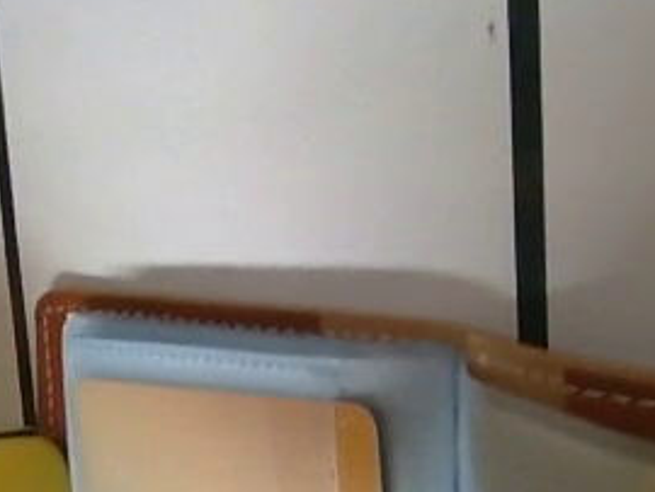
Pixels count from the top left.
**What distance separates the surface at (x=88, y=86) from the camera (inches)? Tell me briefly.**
The surface at (x=88, y=86) is at a depth of 6.2 inches.

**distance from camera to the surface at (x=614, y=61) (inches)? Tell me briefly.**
Relative to the camera, the surface at (x=614, y=61) sits at a depth of 4.3 inches.

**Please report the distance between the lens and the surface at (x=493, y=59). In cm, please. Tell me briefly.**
The distance from the camera to the surface at (x=493, y=59) is 11.7 centimeters.

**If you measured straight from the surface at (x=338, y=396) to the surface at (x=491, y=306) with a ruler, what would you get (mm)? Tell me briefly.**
The surface at (x=338, y=396) and the surface at (x=491, y=306) are 22 millimeters apart.

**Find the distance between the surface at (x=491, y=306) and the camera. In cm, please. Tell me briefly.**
Relative to the camera, the surface at (x=491, y=306) sits at a depth of 12.1 centimeters.

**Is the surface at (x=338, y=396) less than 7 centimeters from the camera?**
no

